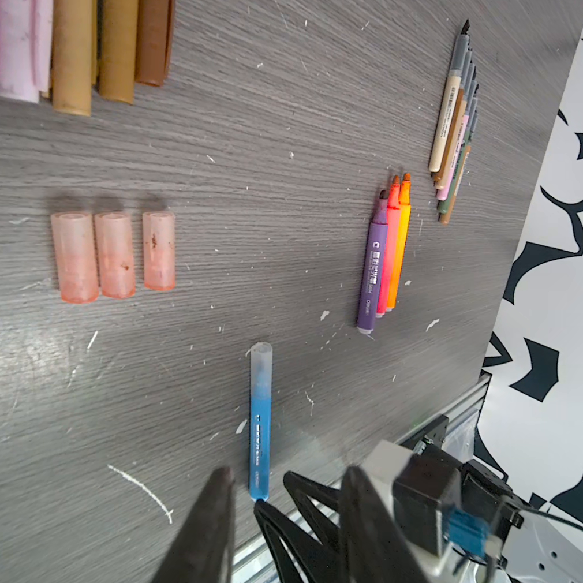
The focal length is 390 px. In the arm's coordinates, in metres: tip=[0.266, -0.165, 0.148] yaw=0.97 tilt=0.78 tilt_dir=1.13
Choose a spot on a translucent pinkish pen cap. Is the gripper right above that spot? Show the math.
Translucent pinkish pen cap: pixel (73, 227)
Where the gripper would land: (84, 312)
Error right in the picture ≈ -0.002 m
Error up in the picture ≈ 0.041 m
Picture right, in the arm's axes = (cos(yaw), sin(yaw)) = (cos(0.97), sin(0.97)) = (0.565, 0.825)
Picture up, in the arm's axes = (-sin(yaw), cos(yaw)) = (-0.825, 0.565)
Move = error right * picture right + error up * picture up = -0.002 * (0.565, 0.825) + 0.041 * (-0.825, 0.565) = (-0.035, 0.022) m
Goal = tip + move = (0.266, -0.165) + (-0.035, 0.022) = (0.231, -0.143) m
Distance to move = sqrt((-0.035)^2 + 0.022^2) = 0.041 m
Lined up (within 0.02 m)? 0.041 >= 0.02, so no
